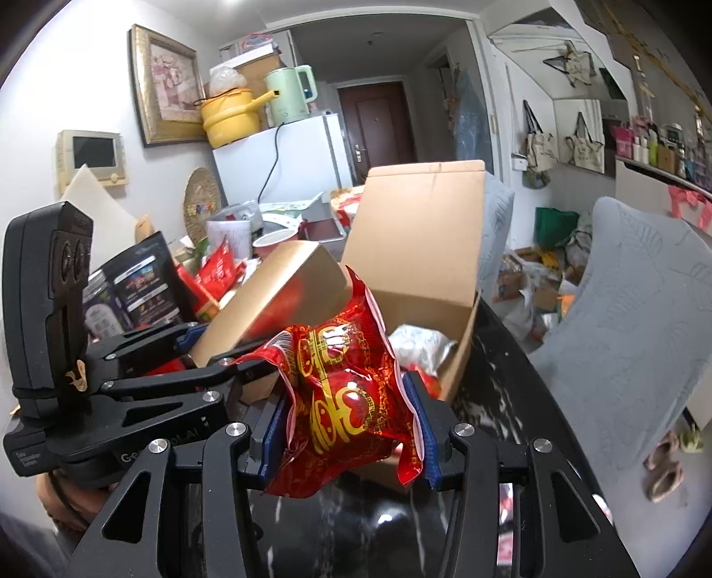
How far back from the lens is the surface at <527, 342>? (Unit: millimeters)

1298

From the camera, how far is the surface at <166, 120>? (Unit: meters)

0.579

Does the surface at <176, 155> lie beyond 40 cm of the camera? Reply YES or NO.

YES

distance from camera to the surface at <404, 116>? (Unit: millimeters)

3046

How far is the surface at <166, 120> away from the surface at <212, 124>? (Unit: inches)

8.6

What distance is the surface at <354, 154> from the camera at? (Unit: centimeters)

333.5

